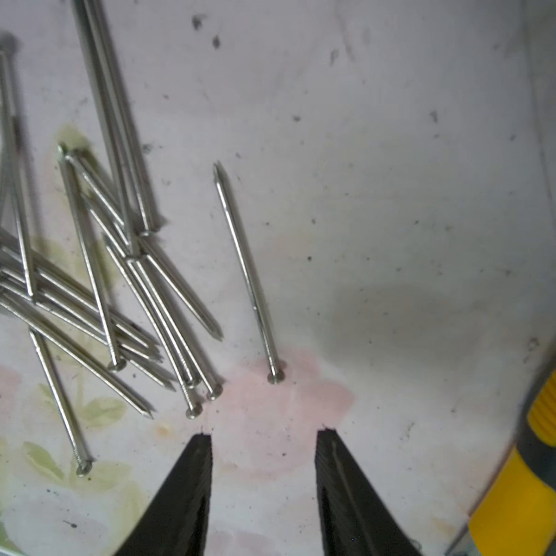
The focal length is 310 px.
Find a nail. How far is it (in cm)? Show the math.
Position in the image: (220, 178)
Opposite edges: (217, 162), (277, 383)
Span in the image = √((277 - 217)² + (383 - 162)²) = 229 px
Real span ≈ 7.7 cm
Distance from the camera = focal length × real span / span in the image = 310 × 7.7 / 229 = 10.4 cm
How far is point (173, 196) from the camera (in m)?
0.10
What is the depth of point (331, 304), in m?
0.11
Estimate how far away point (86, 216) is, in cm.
10.5
